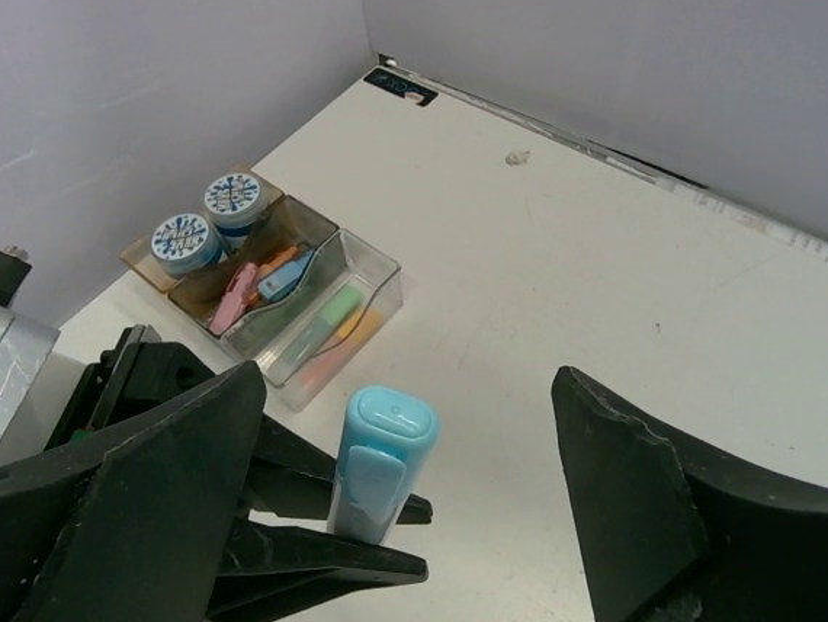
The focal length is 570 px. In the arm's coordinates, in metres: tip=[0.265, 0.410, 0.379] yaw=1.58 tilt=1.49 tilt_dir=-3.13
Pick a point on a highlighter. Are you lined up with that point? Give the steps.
Highlighter: at (347, 300)
Going straight down, the gripper lands at: (463, 596)
Gap right in the picture ≈ -0.108 m
Gap up in the picture ≈ 0.268 m
Picture right, in the arm's axes = (cos(yaw), sin(yaw)) = (cos(1.58), sin(1.58)) = (-0.009, 1.000)
Picture up, in the arm's axes = (-sin(yaw), cos(yaw)) = (-1.000, -0.009)
Move = gap right · picture right + gap up · picture up = -0.108 · (-0.009, 1.000) + 0.268 · (-1.000, -0.009) = (-0.267, -0.110) m
Goal = tip + move = (0.265, 0.410) + (-0.267, -0.110) = (-0.002, 0.300) m
Length of the move = √((-0.267)² + (-0.110)²) = 0.289 m
Lined up (within 0.02 m)? 0.289 ≥ 0.02, so no
